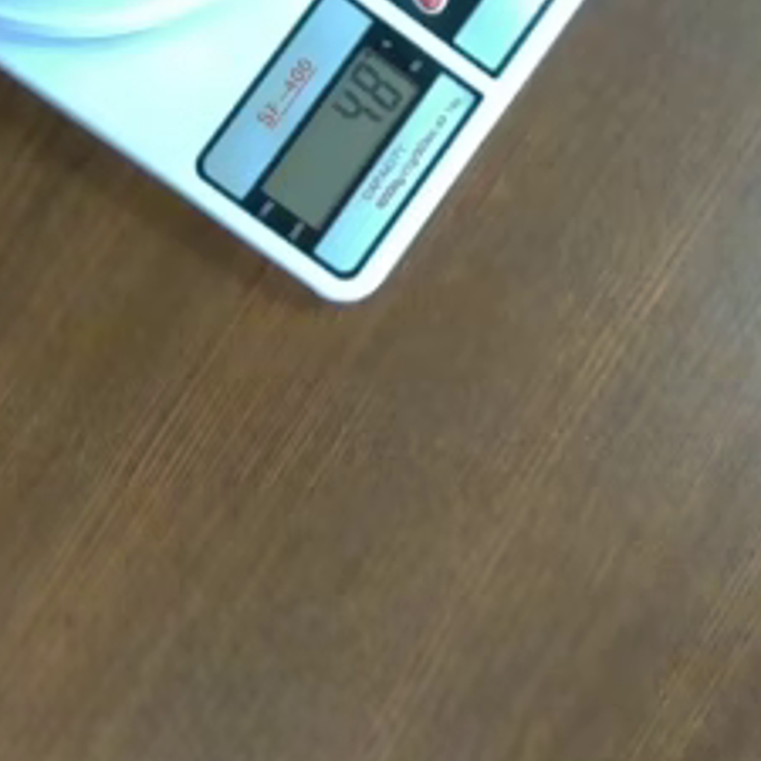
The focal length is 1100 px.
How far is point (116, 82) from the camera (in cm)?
30.9
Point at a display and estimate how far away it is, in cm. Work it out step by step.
Pixel: (346, 133)
Edge pixels: (288, 211), (393, 66)
Apparent size = sqrt((393 - 288)**2 + (211 - 66)**2) = 179 px
Actual size ~ 5.2 cm
Depth = focal length * actual size / apparent size = 1100 * 5.2 / 179 = 32.0 cm
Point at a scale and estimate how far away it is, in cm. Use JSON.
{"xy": [292, 55], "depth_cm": 31.3}
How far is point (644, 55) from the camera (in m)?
0.337
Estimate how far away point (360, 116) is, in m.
0.316
